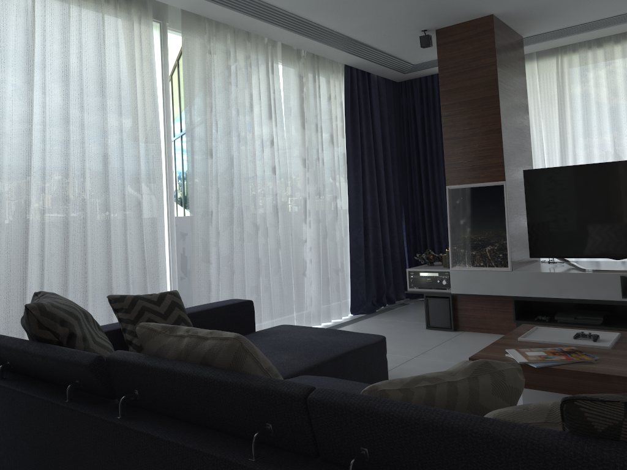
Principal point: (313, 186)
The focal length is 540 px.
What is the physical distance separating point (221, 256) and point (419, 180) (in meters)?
2.93

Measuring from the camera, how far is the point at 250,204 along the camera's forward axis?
4.37 m

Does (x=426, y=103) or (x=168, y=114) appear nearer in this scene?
(x=168, y=114)

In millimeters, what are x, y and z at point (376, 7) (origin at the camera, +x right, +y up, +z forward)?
(475, 1349, 4056)

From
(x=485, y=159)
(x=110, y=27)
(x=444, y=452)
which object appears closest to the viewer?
(x=444, y=452)

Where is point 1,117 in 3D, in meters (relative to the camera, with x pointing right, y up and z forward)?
(-1.71, 0.38, 2.96)

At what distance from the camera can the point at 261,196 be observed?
4498 millimetres

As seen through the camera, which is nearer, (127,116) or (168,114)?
(127,116)

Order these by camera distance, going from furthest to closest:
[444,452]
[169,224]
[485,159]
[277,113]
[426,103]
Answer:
1. [426,103]
2. [277,113]
3. [485,159]
4. [169,224]
5. [444,452]

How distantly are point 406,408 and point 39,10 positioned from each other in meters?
3.14

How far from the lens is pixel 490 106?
171 inches

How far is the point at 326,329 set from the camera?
3368 mm

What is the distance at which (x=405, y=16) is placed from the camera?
4294 millimetres

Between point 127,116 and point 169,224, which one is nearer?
point 127,116

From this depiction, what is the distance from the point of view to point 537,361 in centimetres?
225

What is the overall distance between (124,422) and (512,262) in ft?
11.1

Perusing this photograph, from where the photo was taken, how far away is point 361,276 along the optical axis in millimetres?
5520

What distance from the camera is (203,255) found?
13.0 ft

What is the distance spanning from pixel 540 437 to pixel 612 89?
502cm

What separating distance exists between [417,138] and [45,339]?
4970 millimetres

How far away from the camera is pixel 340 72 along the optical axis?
217 inches

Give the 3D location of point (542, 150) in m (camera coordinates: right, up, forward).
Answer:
(2.33, 0.37, 5.52)

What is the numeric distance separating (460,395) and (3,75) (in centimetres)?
291
